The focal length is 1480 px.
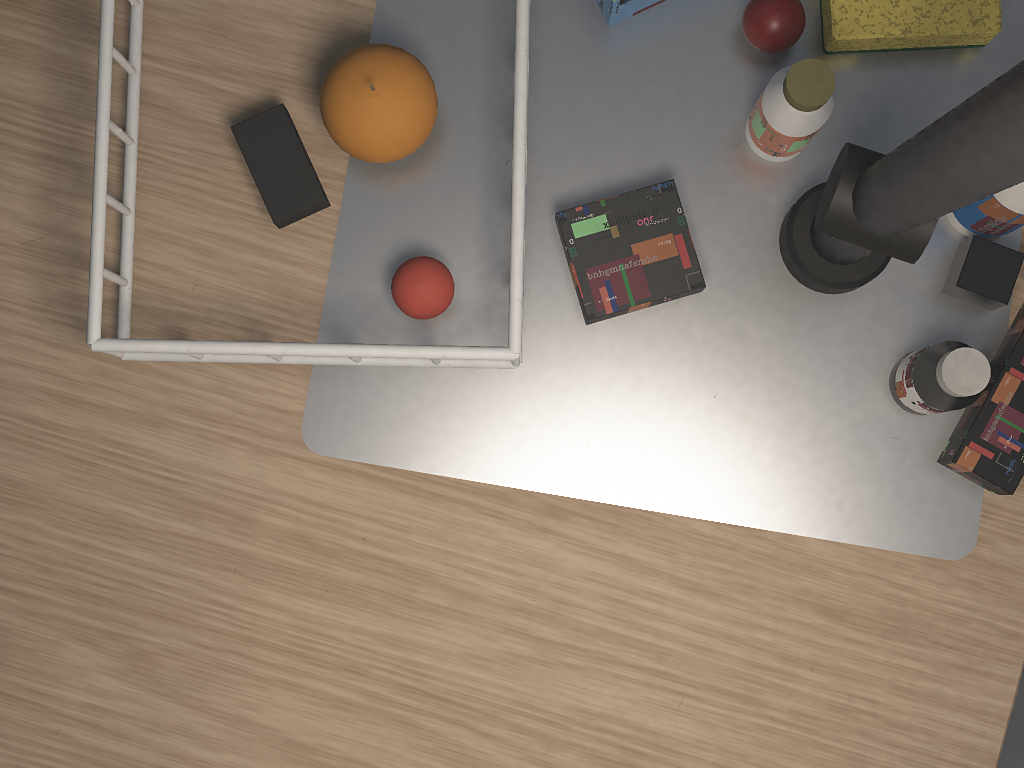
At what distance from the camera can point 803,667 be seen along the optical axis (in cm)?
99.9

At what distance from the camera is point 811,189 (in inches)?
38.89

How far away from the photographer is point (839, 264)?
980mm

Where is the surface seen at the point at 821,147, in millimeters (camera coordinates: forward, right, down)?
(1022, 214, -164)

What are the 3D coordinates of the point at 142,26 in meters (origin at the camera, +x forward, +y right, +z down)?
(1.028, -0.257, -0.249)

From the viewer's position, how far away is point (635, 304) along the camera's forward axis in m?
0.99

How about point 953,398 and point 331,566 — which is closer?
point 953,398

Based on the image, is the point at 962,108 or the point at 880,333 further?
the point at 880,333

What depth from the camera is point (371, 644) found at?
100.4 cm

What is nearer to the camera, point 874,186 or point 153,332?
point 874,186

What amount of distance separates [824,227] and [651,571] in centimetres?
27.3

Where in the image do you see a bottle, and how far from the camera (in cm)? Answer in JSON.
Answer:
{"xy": [939, 378], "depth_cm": 91.3}

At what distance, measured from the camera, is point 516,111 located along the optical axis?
947 millimetres

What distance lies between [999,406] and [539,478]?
308 millimetres

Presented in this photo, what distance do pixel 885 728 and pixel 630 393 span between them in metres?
0.28

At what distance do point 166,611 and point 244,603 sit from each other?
54mm

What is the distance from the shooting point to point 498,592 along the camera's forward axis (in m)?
1.00

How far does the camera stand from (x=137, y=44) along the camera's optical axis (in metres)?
1.02
